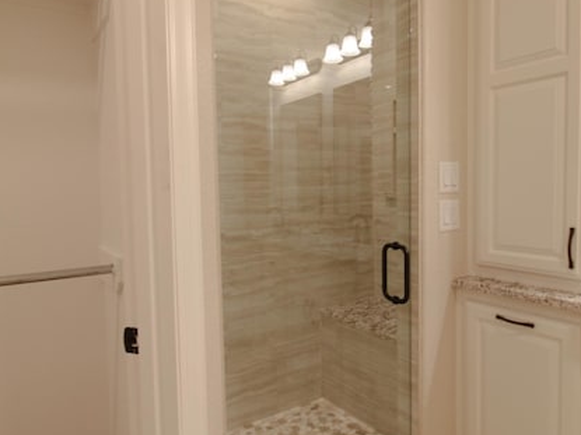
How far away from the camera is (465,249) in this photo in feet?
6.19

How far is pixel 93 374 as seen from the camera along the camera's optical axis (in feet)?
6.58

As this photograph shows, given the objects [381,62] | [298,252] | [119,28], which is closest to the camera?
[119,28]

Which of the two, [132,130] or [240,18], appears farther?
[240,18]

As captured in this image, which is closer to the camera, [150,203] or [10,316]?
[150,203]

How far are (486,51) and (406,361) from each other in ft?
4.61

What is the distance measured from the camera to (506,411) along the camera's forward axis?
1.69 m

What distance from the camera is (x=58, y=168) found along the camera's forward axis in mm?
1890

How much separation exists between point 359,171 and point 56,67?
1.68m

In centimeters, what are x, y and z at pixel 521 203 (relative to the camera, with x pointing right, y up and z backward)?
(95, 6, -167)

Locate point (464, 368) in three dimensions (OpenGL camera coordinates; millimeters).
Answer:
(781, -679, -1838)

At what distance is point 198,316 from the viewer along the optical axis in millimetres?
957

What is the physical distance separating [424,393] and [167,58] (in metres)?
1.66

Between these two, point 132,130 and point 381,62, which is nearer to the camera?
point 132,130

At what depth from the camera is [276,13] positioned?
93.5 inches

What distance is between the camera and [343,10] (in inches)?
98.8

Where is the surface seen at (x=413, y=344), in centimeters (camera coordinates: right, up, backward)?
(54, -56, -178)

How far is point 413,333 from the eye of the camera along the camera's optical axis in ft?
5.83

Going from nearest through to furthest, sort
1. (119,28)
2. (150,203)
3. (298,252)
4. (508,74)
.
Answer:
(150,203) → (119,28) → (508,74) → (298,252)

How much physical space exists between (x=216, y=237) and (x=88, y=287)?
1.25m

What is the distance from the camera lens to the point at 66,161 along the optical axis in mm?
1905

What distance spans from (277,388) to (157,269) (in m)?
1.73

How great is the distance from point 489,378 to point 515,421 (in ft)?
0.58
